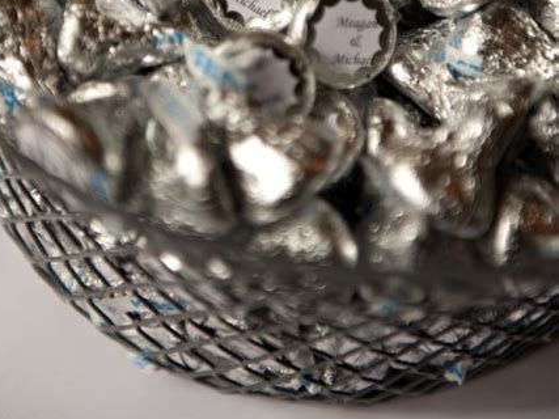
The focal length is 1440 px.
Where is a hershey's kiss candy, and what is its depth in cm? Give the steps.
Pixel: (445, 159)
Endpoints: (375, 172), (508, 148)
Size in pixels = √((508 - 375)² + (172 - 148)²) = 135 px
True size ≈ 2.4 cm
Depth = focal length × true size / size in pixels = 1440 × 2.4 / 135 = 25.6 cm
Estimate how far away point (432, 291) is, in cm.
20.6
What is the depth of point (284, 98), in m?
0.247
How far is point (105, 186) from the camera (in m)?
0.235
